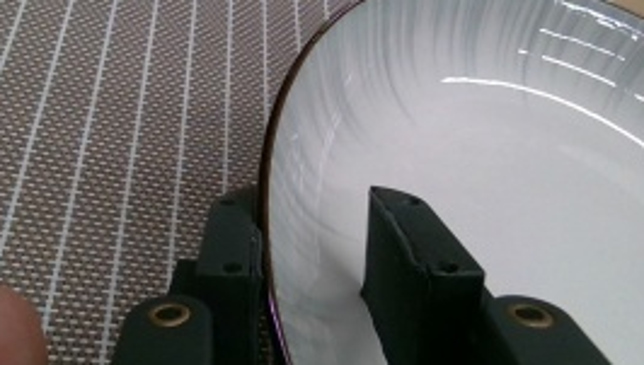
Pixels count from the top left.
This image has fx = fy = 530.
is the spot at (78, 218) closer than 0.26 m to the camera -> Yes.
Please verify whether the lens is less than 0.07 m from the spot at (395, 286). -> No.
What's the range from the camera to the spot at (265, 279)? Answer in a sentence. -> Looking through the camera, the spot at (265, 279) is about 0.083 m away.
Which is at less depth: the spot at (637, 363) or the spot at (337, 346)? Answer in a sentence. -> For the spot at (637, 363) versus the spot at (337, 346), closer to the camera is the spot at (337, 346).
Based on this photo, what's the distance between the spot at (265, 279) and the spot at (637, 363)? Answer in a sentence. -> The straight-line distance between the spot at (265, 279) and the spot at (637, 363) is 0.133 m.
